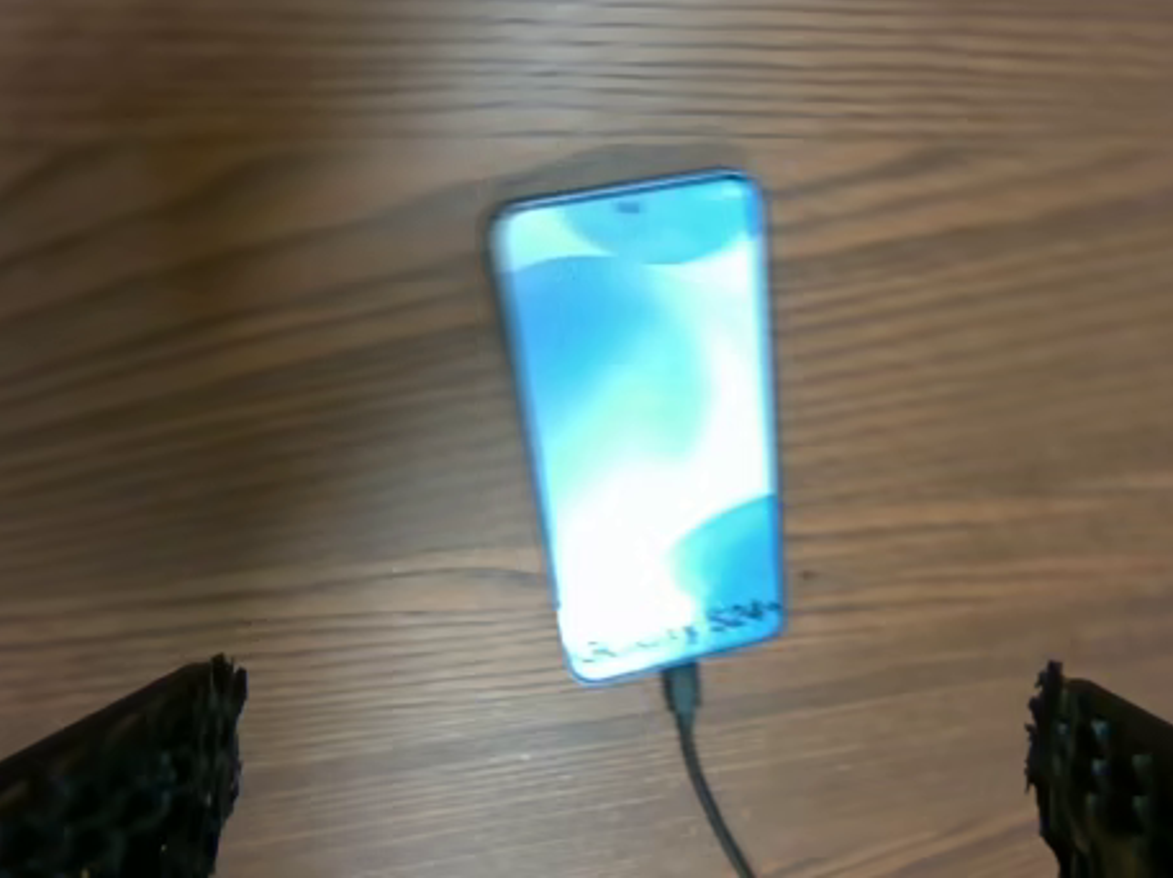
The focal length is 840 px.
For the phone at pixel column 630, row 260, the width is 0.075 meters.
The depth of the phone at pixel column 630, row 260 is 0.228 meters.
